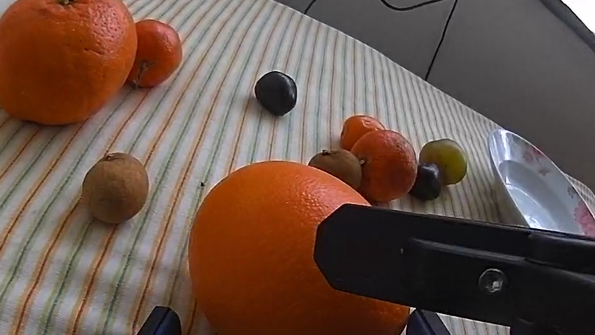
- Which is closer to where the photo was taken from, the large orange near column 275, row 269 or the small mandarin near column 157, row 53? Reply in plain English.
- Between the large orange near column 275, row 269 and the small mandarin near column 157, row 53, the one that comes first in depth is the large orange.
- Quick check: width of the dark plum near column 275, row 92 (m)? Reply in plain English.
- To fit around the dark plum near column 275, row 92, the fingers should spread 0.026 metres.
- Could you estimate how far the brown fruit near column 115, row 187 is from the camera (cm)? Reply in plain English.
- Seen from the camera, the brown fruit near column 115, row 187 lies at a depth of 12.5 centimetres.
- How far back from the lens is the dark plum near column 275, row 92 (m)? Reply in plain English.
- The dark plum near column 275, row 92 sits 0.217 metres from the camera.
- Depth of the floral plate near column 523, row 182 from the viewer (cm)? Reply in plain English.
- Seen from the camera, the floral plate near column 523, row 182 lies at a depth of 31.1 centimetres.
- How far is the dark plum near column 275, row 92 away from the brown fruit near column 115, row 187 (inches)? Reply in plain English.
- Straight-line distance, the dark plum near column 275, row 92 to the brown fruit near column 115, row 187: 4.8 inches.
